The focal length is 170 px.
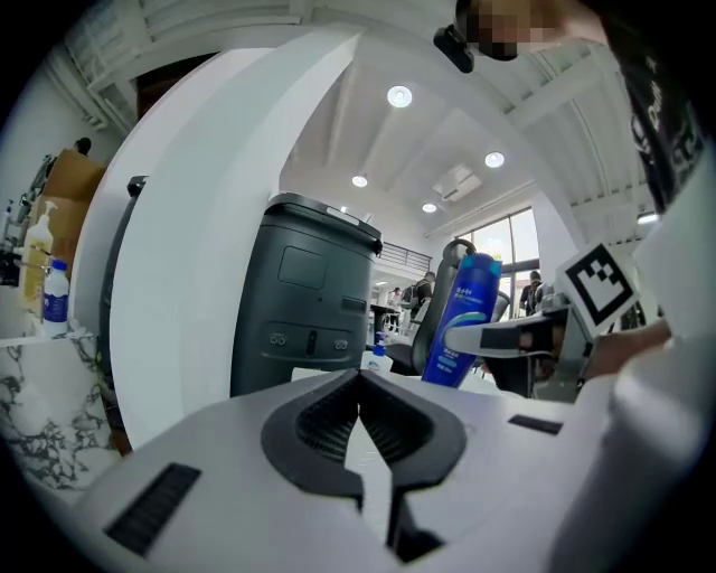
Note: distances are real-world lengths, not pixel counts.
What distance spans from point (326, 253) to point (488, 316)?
0.540 meters

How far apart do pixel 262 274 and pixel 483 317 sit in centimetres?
57.2

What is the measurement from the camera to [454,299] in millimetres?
182

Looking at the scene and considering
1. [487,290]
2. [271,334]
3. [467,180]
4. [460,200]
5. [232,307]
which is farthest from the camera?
[460,200]

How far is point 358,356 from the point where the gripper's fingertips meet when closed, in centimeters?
62.9

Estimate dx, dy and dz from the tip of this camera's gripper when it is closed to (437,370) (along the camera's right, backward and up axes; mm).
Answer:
(84, -62, -44)

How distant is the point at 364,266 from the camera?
71.0 centimetres

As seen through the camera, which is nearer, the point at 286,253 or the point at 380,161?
the point at 286,253

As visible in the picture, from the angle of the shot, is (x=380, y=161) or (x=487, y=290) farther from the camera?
(x=380, y=161)

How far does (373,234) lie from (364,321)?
1.206 feet

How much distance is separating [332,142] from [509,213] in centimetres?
612.4

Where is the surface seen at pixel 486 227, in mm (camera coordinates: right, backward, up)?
(4730, -5208, 2183)

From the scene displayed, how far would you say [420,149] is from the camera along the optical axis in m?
4.024

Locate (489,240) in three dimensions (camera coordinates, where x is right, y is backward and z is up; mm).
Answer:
(4683, -5047, 1665)

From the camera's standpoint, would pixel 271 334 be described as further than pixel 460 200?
No

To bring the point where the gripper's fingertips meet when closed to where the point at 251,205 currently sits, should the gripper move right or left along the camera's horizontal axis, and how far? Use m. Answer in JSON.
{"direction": "left", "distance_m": 0.278}

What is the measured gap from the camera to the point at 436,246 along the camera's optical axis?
683.0 cm

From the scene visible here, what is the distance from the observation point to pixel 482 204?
14.997 feet

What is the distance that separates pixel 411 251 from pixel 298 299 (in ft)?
22.271

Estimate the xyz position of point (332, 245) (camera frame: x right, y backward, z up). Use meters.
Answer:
(-0.096, -0.621, 0.154)

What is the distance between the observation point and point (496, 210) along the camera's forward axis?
446.9 centimetres

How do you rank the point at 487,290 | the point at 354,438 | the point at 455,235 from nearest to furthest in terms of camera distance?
the point at 487,290 < the point at 354,438 < the point at 455,235

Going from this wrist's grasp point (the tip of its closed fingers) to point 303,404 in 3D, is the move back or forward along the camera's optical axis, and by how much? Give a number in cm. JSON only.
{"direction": "back", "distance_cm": 4.6}

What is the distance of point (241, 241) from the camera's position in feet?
1.192

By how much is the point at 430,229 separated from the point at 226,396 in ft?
25.249

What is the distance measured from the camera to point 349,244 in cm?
66.2

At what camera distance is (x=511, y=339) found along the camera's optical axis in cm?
11.4
